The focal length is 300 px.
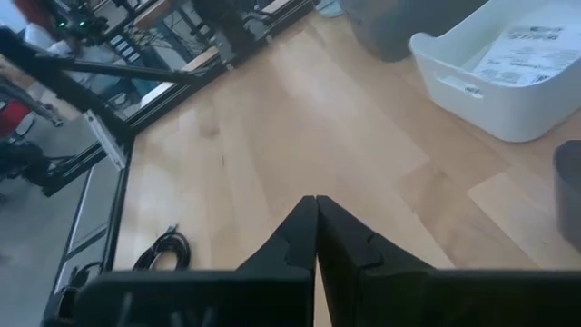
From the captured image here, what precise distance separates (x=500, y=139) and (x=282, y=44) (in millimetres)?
467

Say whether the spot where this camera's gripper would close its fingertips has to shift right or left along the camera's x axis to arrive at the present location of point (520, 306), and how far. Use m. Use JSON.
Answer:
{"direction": "right", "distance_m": 0.017}

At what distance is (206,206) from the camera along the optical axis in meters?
0.43

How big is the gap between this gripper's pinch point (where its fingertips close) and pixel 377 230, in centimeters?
19.9

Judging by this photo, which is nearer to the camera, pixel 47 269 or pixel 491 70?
pixel 491 70

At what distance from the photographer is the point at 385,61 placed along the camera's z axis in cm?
42.8

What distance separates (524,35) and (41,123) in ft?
15.23

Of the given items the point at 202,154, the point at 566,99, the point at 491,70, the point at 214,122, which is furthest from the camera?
the point at 214,122

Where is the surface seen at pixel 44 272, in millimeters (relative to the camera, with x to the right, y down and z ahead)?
(-1823, 818, 2160)

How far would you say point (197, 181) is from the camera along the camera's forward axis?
0.48m

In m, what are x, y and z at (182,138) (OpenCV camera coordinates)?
(-0.216, -0.049, 0.593)

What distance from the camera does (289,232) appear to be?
0.247ft

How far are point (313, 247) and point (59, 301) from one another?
459 millimetres

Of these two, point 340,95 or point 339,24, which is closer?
point 340,95

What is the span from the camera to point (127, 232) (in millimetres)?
493

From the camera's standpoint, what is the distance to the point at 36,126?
11.497ft

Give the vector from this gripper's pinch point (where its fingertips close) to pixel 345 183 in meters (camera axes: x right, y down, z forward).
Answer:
(0.053, 0.006, 0.229)

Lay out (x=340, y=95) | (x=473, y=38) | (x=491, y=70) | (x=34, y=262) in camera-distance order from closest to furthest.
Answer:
(x=491, y=70) → (x=473, y=38) → (x=340, y=95) → (x=34, y=262)

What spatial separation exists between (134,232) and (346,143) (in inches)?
14.67

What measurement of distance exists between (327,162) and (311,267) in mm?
314

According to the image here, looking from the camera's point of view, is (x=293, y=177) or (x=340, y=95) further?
(x=340, y=95)

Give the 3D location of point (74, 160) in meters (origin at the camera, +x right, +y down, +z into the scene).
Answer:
(-0.559, -0.006, 0.759)

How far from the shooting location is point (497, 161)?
0.886 feet

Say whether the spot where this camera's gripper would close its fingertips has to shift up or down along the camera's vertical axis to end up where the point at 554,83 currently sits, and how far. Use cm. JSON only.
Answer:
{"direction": "up", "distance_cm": 7.7}

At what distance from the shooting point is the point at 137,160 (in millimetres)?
639

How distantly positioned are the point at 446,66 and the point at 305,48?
34.8cm

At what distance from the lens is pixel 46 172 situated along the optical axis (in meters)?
0.74
